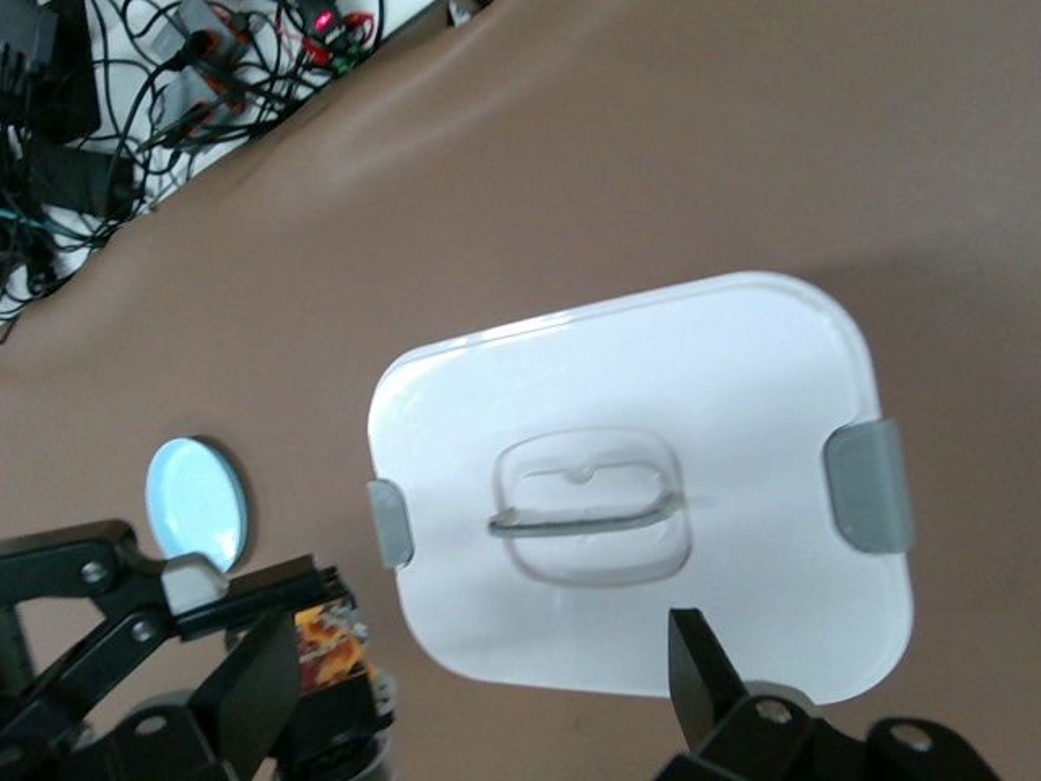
A string stretched from the lid at x=651, y=391 to the switch at x=334, y=638 would measure 21.0 centimetres.
The actual length of the lid is close to 34.0 centimetres.
For the lid, the width is 20.9 centimetres.
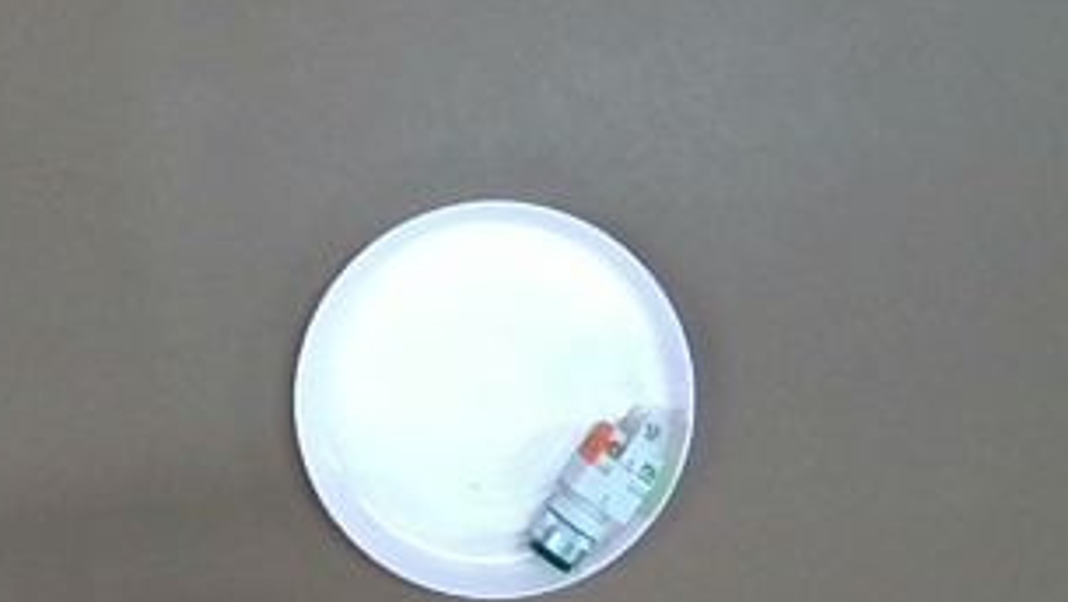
For the pale pink plate, the width is 18.5 centimetres.
